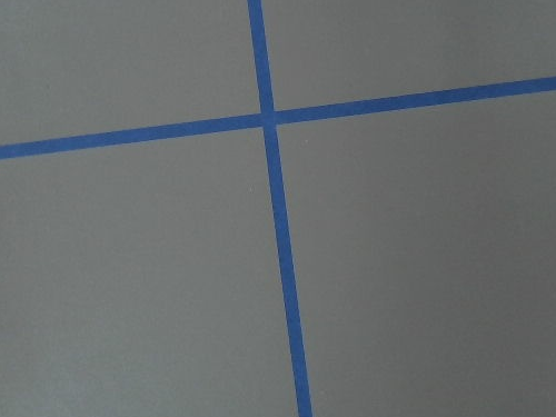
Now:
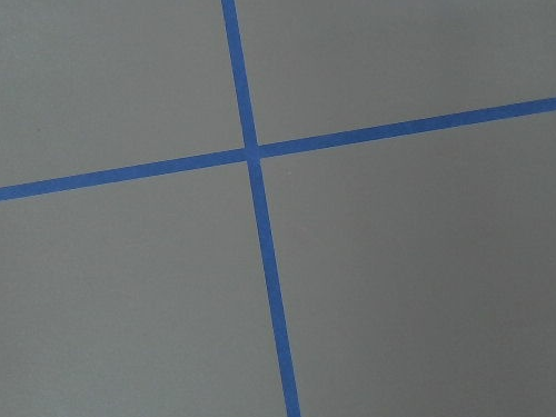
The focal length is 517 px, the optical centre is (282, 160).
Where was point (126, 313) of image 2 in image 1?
[133, 277]
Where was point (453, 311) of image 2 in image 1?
[467, 289]
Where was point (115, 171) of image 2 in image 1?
[125, 132]
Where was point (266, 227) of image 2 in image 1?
[280, 196]
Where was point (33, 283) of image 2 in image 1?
[39, 243]
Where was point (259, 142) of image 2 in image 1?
[276, 108]
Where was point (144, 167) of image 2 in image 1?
[156, 129]
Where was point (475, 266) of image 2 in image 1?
[492, 243]
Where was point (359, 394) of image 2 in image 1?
[368, 367]
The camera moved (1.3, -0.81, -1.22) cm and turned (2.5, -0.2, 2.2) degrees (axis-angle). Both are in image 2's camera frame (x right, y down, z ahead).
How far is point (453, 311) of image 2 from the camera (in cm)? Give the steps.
In image 1: (467, 289)
Lens distortion: small
With the camera's turn undone = (467, 289) rotated by (-2.5, 0.2, -2.2) degrees = (477, 306)
Shift in x = 477 − 453 = 24 px
Pixels from centre = 477 − 282 = 195 px
Depth = (focal length × move right − pixels from centre × move ahead) ÷ shift = (517 × 1.3 − 195 × (-1.22)) ÷ 24 = (672.1 − (-237.9)) ÷ 24 = 910 ÷ 24 = 37.9 cm
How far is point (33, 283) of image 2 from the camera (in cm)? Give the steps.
In image 1: (39, 243)
Lens distortion: small
With the camera's turn undone = (39, 243) rotated by (-2.5, 0.2, -2.2) degrees = (43, 275)
Shift in x = 43 − 33 = 10 px
Pixels from centre = 43 − 282 = -239 px
Depth = (focal length × move right − pixels from centre × move ahead) ÷ shift = (517 × 1.3 − (-239) × (-1.22)) ÷ 10 = (672.1 − 291.58) ÷ 10 = 380.52 ÷ 10 = 38.1 cm
